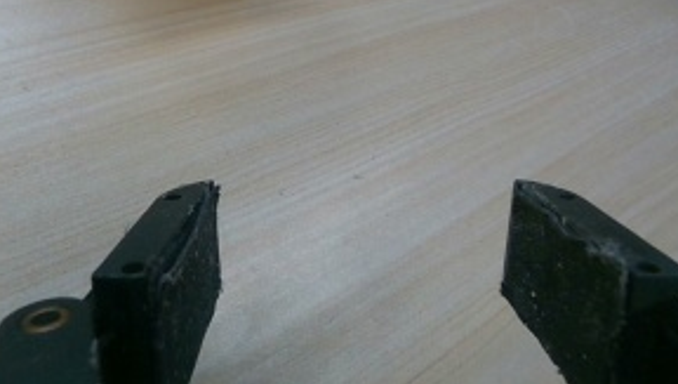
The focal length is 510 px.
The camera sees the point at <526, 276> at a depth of 0.095 m.
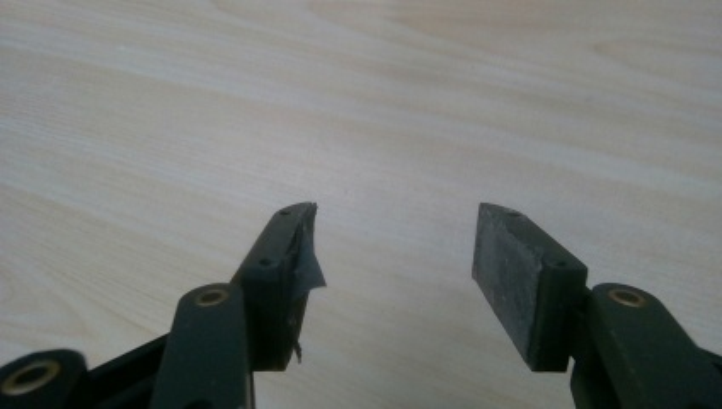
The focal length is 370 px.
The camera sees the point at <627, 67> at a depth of 0.169 m.
